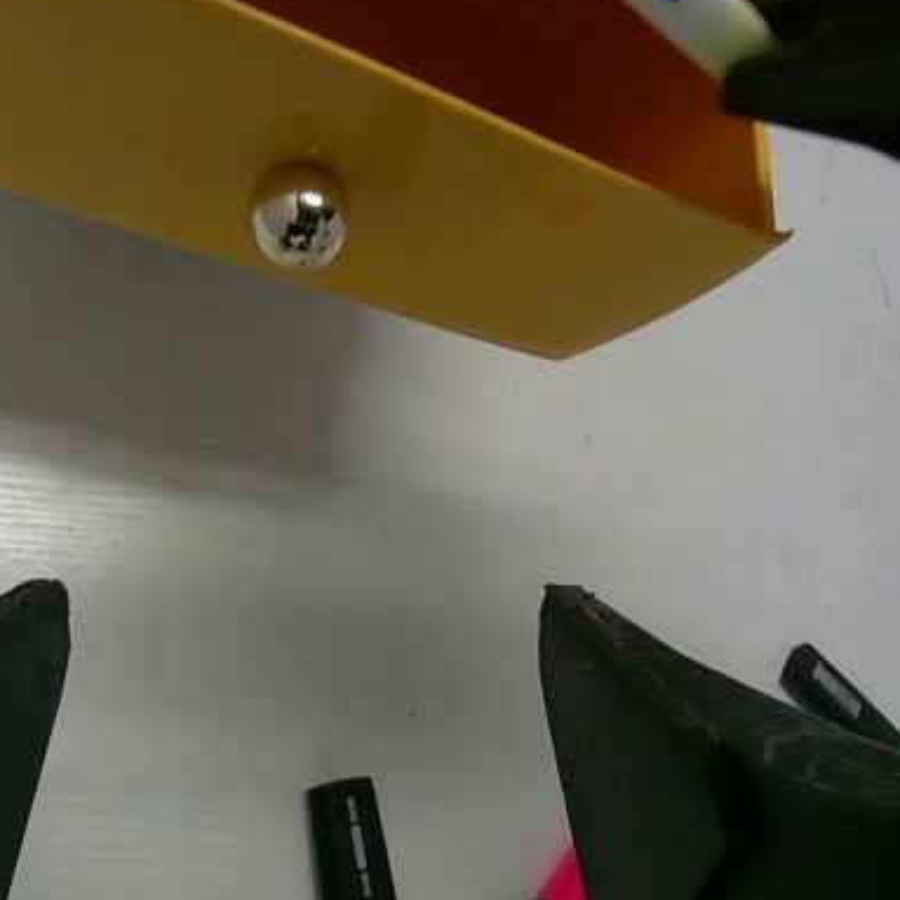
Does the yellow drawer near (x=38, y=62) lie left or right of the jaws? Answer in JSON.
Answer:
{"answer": "left"}
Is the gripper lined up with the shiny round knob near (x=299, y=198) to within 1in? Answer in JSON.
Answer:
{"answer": true}
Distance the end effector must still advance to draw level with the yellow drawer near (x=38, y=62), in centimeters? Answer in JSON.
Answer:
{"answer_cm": 9.2}
